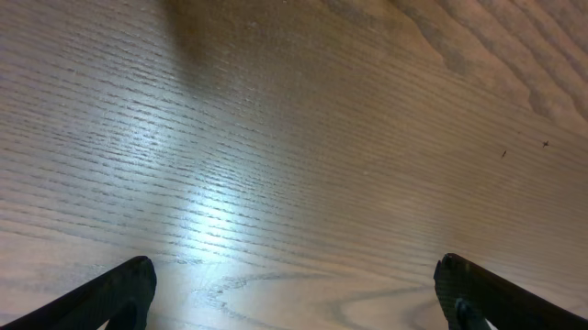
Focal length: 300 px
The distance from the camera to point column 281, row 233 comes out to 8.6 inches.
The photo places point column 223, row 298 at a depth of 9.4 inches.
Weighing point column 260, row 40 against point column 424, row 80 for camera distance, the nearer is point column 260, row 40.
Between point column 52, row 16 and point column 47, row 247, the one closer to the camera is point column 52, row 16.
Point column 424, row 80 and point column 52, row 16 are 7.8 inches apart.
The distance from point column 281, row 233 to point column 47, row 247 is 5.8 inches.
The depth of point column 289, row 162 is 7.6 inches.
